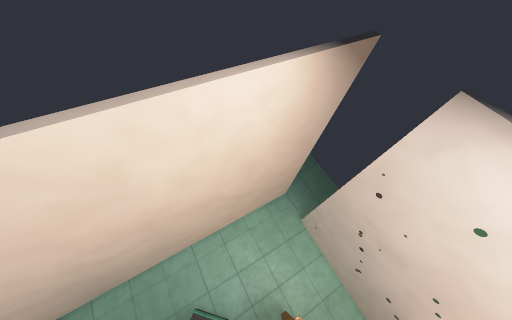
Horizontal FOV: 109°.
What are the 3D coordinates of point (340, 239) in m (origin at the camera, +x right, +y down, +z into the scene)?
(0.993, 0.934, 2.150)

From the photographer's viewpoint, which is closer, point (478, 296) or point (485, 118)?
point (485, 118)

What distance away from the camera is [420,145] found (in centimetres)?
104.1

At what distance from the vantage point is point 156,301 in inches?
90.28

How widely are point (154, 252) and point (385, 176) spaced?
2370mm

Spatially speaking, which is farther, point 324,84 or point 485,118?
point 324,84

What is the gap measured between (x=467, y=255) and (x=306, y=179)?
7.597ft

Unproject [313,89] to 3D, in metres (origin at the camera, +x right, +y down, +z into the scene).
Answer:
(0.352, -0.432, 1.121)

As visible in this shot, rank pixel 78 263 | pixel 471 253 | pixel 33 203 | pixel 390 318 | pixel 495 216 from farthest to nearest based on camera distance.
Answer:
1. pixel 390 318
2. pixel 78 263
3. pixel 471 253
4. pixel 495 216
5. pixel 33 203

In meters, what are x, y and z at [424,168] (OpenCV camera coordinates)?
(0.985, 0.050, 1.070)

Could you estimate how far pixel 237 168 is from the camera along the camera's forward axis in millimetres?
1444

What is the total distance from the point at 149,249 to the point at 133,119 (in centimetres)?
173.4

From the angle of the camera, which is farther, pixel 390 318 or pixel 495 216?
pixel 390 318

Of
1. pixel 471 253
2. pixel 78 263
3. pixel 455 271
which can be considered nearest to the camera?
pixel 471 253

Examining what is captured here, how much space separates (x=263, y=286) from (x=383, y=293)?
4.530 ft

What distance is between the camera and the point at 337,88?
49.60 inches

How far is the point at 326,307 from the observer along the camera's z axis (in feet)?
7.862

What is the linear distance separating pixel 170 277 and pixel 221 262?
2.222 ft

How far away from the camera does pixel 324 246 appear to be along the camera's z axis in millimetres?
2580

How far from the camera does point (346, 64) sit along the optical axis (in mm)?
1091

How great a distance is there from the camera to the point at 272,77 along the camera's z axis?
0.867 metres

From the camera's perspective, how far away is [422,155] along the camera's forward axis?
1.052 m

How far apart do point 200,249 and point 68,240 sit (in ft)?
5.895
